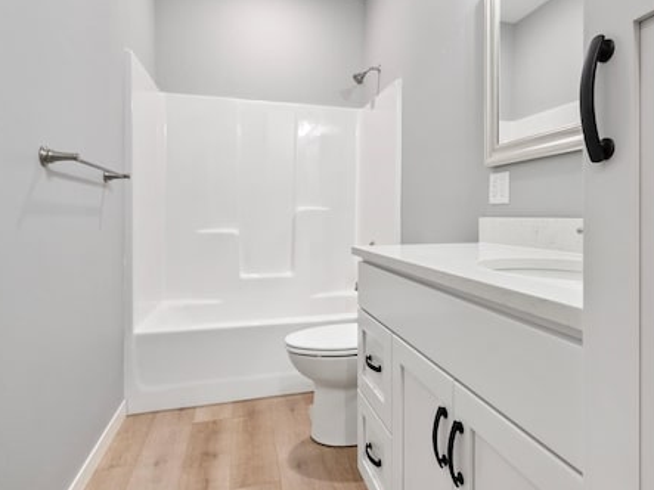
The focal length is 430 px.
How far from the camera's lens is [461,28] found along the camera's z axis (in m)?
1.67

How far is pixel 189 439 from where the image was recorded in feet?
6.54

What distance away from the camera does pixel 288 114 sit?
298 centimetres

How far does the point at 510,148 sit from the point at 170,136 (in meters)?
2.21

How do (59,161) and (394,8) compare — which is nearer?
(59,161)

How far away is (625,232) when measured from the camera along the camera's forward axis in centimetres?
40

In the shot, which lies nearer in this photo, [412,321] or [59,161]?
[412,321]

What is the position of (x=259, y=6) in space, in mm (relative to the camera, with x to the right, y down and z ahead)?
(-454, -1633, 2894)

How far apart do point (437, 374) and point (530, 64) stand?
104 cm

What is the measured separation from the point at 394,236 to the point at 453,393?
1636 millimetres

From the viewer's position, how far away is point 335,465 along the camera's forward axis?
1.71m

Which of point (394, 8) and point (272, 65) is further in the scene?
point (272, 65)

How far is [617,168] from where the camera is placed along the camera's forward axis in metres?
0.41

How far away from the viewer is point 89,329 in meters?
1.73

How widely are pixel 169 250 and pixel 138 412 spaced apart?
1.01 meters

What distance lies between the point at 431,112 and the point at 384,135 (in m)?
0.61

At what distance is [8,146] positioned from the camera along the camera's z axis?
3.66 feet

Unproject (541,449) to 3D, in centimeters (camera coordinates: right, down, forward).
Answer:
(29, 28, 58)

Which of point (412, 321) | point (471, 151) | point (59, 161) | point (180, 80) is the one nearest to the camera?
point (412, 321)

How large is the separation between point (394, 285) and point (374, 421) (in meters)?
0.46

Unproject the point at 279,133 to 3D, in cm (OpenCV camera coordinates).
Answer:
(-31, -78, 297)

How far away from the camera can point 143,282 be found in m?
2.53

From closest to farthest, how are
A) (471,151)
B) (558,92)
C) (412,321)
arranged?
1. (412,321)
2. (558,92)
3. (471,151)
